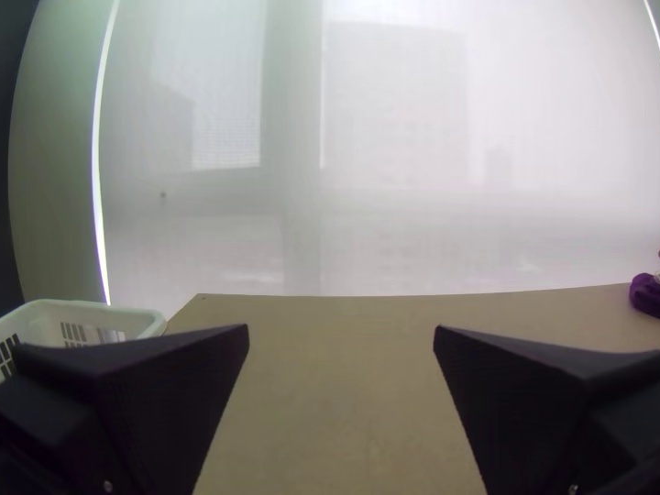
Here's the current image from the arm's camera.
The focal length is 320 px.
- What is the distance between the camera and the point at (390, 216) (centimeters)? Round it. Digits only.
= 65
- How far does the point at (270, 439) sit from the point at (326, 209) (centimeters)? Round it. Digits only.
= 49
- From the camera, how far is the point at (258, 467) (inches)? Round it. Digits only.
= 7
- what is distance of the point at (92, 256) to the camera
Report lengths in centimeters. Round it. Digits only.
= 70
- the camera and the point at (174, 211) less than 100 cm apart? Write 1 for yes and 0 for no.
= 1
